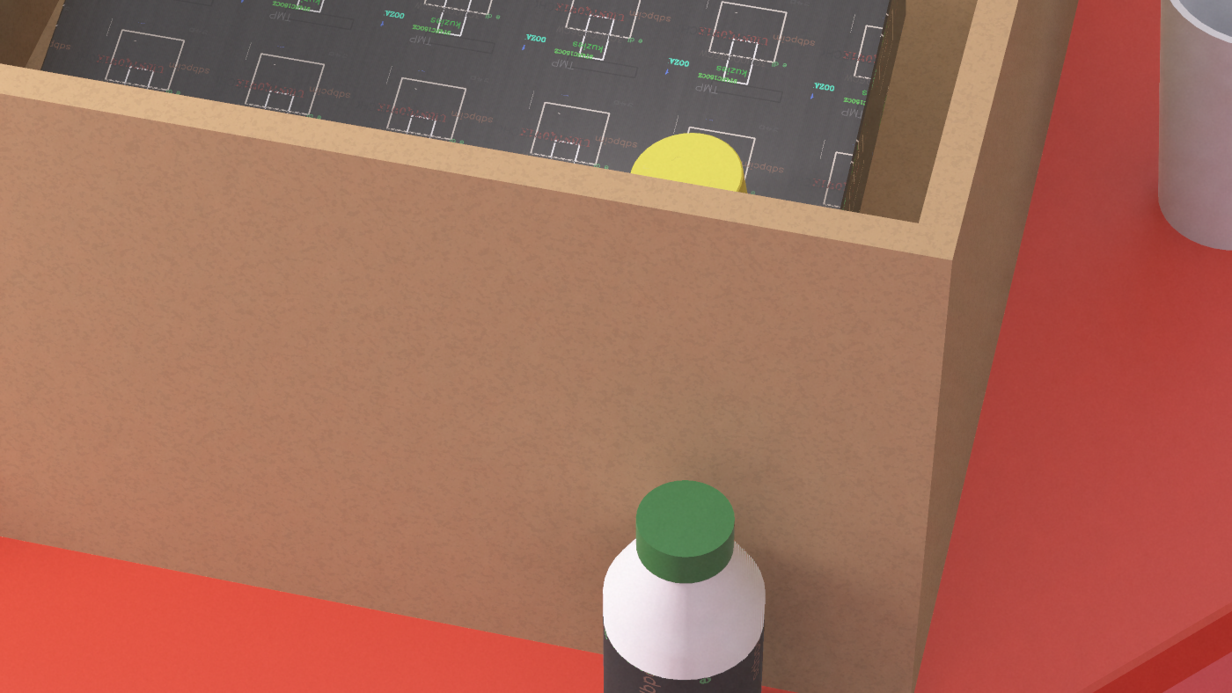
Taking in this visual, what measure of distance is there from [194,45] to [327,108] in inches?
2.23

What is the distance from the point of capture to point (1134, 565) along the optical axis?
1247 millimetres

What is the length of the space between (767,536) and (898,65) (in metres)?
0.309

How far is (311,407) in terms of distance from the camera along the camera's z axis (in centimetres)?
116.3

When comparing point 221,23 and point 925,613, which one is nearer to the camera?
point 925,613

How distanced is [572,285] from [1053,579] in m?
0.244

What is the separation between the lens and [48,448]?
47.76 inches

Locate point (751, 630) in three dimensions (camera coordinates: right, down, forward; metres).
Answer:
(0.042, 0.088, 1.127)

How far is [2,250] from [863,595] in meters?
0.293

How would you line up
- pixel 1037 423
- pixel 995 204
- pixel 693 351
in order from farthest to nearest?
pixel 1037 423
pixel 995 204
pixel 693 351

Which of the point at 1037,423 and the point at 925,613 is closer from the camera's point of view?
the point at 925,613

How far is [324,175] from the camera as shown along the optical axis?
3.542ft

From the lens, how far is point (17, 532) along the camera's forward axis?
1.253m

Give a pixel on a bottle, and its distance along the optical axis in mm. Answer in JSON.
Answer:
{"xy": [684, 600], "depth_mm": 1112}

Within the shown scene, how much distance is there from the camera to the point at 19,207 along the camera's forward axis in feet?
3.690

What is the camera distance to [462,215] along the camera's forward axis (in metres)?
1.078

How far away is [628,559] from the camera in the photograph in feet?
3.690

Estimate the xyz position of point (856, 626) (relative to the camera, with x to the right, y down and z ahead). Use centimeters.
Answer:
(7.8, 9.0, 117.8)
